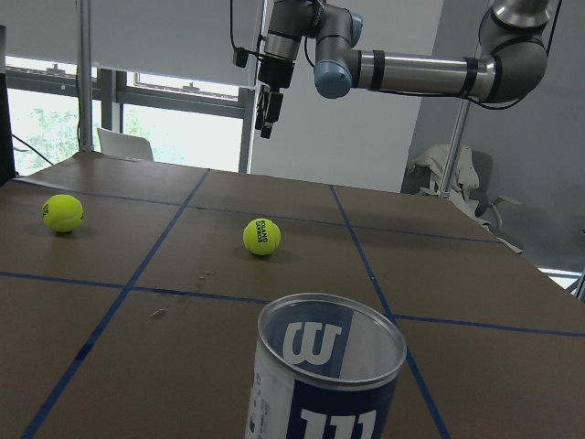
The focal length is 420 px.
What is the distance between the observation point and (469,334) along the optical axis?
0.642m

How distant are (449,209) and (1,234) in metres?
1.154

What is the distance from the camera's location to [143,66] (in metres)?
2.450

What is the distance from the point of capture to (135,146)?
2.043m

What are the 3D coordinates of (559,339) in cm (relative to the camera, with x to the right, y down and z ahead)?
(42.2, 18.7, 66.8)

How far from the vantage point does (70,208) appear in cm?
75.4

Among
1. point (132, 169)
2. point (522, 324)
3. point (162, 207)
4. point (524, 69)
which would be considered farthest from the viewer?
point (132, 169)

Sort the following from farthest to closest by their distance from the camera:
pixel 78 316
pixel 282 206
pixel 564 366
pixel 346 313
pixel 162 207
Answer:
pixel 282 206 > pixel 162 207 > pixel 564 366 > pixel 78 316 > pixel 346 313

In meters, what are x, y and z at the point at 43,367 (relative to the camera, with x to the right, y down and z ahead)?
(-0.267, 0.157, 0.453)

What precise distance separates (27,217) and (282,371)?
798 millimetres

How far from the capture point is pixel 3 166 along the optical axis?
1063 mm

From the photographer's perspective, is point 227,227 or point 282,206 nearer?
point 227,227

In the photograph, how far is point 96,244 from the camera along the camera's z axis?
2.442ft

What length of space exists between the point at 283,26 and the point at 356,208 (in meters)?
0.530

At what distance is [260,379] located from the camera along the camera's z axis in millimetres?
206

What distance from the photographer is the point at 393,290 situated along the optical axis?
74.4 cm

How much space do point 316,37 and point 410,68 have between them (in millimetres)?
201

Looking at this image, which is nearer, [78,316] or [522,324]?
[78,316]

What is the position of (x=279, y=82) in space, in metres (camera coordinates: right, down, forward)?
(-0.028, -0.293, 0.899)

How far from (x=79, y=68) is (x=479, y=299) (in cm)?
121.7

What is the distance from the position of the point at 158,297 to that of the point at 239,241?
0.858ft

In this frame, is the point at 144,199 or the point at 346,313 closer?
the point at 346,313

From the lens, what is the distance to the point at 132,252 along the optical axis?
0.735m
